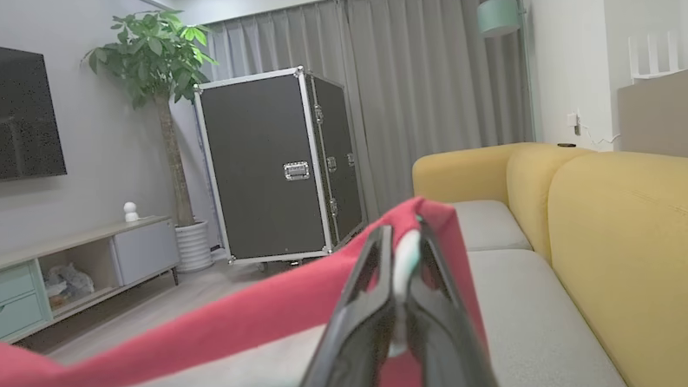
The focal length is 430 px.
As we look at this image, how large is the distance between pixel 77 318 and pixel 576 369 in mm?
2805

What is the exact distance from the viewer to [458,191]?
270.3cm

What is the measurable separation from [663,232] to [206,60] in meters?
3.450

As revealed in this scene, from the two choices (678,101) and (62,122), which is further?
(62,122)

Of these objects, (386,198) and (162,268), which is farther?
(386,198)

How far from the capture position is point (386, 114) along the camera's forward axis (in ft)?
11.881

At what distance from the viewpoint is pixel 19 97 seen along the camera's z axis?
97.70 inches

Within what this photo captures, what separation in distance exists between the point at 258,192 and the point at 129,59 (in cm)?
135.9

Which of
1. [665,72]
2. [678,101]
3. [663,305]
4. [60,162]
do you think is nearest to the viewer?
[663,305]

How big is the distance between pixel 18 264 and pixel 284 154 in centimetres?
138.8

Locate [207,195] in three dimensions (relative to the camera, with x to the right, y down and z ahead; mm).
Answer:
(-1181, 22, 3931)

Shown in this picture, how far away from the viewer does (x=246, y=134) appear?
8.962 feet

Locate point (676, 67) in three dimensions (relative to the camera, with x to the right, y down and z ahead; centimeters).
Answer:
(117.3, -45.1, 137.7)

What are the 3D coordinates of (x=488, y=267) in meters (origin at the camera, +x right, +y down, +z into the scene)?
(0.467, 0.240, 1.330)

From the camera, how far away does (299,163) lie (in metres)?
2.680

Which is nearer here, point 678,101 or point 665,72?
point 678,101

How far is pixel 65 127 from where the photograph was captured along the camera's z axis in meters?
2.822

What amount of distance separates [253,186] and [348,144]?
935 mm

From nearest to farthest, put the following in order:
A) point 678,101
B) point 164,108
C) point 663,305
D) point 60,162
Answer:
1. point 663,305
2. point 678,101
3. point 60,162
4. point 164,108

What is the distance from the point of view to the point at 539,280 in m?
1.160

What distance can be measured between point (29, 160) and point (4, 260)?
64.2 cm

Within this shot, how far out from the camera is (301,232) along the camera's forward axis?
274.5 cm

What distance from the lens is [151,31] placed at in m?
3.162
